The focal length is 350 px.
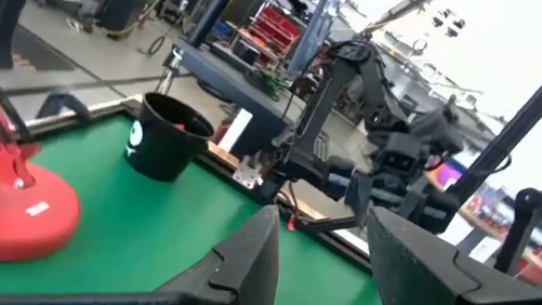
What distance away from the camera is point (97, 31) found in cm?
410.4

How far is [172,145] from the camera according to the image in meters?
0.612

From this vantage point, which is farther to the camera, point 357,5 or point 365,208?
point 357,5

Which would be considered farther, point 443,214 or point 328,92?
point 328,92

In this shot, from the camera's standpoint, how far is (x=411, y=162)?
465 millimetres

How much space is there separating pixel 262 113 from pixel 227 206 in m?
0.472

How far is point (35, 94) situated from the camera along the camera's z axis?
2336 millimetres

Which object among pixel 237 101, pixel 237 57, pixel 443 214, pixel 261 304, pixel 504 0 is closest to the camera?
pixel 261 304

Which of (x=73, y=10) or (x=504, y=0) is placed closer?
(x=504, y=0)

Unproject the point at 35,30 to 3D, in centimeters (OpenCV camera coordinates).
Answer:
(-200.5, -103.6, 311.5)

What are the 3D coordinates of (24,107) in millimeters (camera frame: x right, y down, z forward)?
(-1465, -266, 2170)

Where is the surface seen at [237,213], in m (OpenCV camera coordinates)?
(-0.066, 0.123, 0.707)

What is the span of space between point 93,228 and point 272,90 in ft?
3.072

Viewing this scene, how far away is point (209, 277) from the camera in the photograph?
6.3cm

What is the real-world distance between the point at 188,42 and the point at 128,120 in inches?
19.10

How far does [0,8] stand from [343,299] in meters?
2.766

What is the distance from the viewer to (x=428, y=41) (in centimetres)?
413.2

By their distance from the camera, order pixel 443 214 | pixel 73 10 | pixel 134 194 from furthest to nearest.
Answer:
pixel 73 10, pixel 134 194, pixel 443 214

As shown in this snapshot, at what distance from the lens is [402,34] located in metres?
4.235

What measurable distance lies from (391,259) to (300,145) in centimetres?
67.7

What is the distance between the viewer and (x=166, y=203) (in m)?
0.597

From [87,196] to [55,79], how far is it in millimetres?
2586

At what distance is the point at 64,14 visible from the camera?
3912 mm
